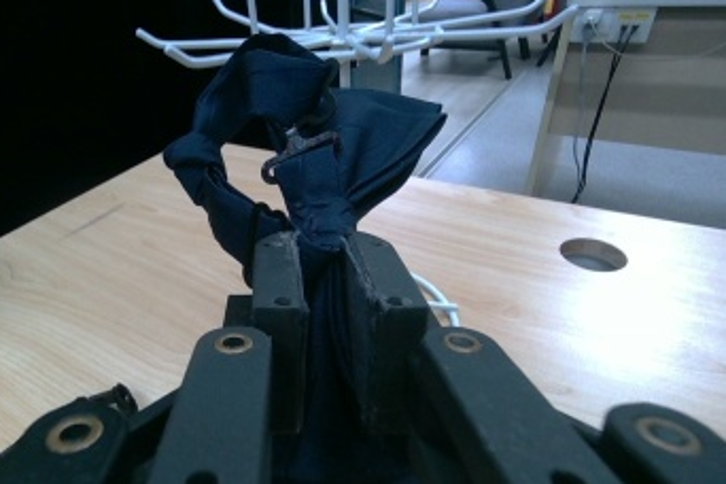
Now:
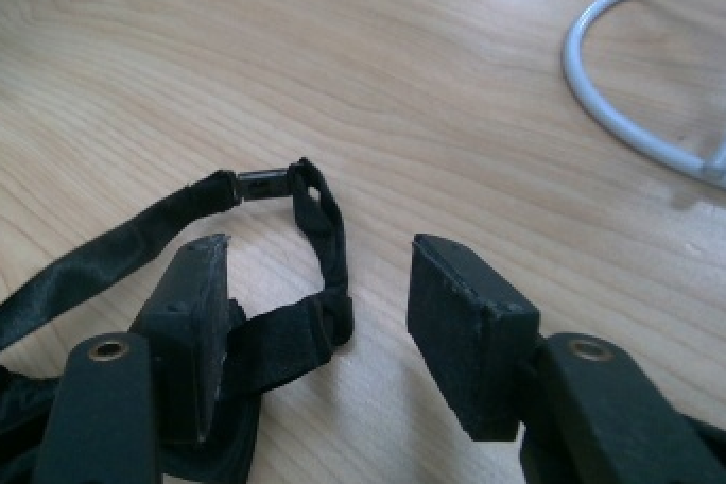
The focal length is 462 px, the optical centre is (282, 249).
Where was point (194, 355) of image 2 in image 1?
on the gripper
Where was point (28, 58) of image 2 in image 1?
out of view
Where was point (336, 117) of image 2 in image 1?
[160, 357]
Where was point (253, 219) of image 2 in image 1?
hidden
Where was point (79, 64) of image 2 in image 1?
[16, 326]
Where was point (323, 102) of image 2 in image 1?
[155, 348]
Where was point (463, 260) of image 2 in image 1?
on the gripper
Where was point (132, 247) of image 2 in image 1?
hidden
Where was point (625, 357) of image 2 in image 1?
on the gripper
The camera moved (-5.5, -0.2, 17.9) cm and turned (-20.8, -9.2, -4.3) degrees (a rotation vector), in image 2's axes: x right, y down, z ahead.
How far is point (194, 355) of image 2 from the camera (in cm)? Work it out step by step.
Match in image 1: it moves with the camera, so can't triangulate
Depth ≈ 7.2 cm
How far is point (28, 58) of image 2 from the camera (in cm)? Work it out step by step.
Match in image 1: out of view, so can't triangulate
Depth ≈ 24.6 cm
